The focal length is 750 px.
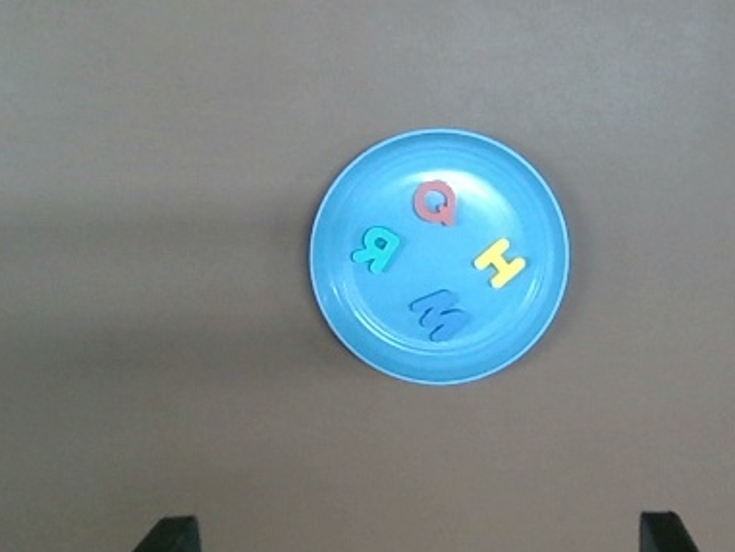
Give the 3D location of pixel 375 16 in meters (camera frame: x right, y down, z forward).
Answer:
(0.006, -0.195, 0.559)

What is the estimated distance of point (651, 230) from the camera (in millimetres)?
571

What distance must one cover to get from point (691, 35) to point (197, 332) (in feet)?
1.479

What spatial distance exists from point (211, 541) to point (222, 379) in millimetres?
141

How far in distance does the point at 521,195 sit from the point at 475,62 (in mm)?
108

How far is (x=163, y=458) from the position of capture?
2.094ft

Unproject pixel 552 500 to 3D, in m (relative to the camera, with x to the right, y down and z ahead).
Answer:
(0.156, 0.190, 0.619)

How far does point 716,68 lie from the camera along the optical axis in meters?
0.543

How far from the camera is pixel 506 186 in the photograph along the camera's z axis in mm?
570

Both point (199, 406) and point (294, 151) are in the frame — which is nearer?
point (294, 151)

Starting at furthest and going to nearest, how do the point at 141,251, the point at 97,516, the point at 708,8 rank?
the point at 97,516
the point at 141,251
the point at 708,8

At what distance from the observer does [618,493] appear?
61.3 centimetres

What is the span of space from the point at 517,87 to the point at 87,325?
384 mm

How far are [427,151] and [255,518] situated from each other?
334mm

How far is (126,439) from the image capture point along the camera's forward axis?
0.637m

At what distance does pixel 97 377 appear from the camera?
0.629m

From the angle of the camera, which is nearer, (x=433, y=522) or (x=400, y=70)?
(x=400, y=70)

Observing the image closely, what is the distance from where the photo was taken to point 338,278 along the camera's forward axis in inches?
23.11

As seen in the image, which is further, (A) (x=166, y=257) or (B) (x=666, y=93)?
(A) (x=166, y=257)

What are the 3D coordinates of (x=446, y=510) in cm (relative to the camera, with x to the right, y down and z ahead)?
(6.7, 19.6, 62.8)

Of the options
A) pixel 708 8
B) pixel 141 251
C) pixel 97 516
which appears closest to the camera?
pixel 708 8

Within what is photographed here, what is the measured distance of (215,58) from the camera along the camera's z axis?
22.65 inches

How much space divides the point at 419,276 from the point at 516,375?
0.114 meters
